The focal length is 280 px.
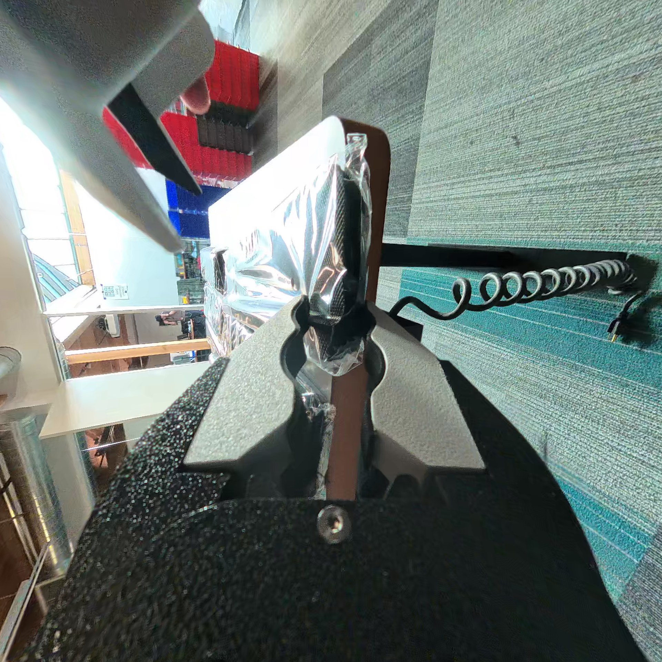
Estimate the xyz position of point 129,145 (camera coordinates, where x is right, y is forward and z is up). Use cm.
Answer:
(-216.5, 298.4, 199.5)

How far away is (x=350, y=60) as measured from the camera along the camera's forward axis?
1434 mm

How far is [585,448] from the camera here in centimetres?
71.3

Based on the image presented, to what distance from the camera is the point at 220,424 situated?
7.2cm

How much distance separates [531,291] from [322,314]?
0.414 m

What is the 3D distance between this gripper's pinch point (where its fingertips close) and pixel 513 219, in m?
0.907

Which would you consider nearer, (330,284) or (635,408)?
(330,284)

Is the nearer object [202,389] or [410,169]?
[202,389]

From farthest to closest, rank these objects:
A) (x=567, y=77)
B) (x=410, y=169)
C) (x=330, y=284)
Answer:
1. (x=410, y=169)
2. (x=567, y=77)
3. (x=330, y=284)

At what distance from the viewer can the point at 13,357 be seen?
3.278 m

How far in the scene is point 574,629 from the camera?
0.039 m

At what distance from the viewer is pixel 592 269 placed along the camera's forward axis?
488 mm

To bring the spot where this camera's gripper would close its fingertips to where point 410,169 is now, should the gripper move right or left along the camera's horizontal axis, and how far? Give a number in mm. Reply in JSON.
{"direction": "right", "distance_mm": 327}

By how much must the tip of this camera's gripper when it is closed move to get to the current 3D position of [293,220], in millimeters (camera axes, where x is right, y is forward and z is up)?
(-21, 4, 47)

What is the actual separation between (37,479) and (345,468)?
4845 millimetres

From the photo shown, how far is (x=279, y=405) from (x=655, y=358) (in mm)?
876

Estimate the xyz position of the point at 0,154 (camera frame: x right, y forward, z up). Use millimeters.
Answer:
(-3407, 2864, 1822)

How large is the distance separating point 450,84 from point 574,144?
0.514 metres

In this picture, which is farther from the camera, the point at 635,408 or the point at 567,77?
the point at 567,77

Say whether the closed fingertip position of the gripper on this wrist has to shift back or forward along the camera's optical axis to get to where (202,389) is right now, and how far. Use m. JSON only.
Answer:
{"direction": "back", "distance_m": 0.070}

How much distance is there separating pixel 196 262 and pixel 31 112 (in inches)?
194.75

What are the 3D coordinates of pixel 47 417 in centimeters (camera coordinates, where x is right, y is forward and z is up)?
(-326.5, 319.8, -99.4)

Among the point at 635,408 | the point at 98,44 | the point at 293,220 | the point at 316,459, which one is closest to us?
the point at 98,44

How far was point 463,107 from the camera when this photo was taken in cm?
91.6

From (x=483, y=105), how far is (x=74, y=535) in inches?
271.96

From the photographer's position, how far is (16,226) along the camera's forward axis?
307.2 cm

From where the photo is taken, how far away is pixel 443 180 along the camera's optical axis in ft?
3.326
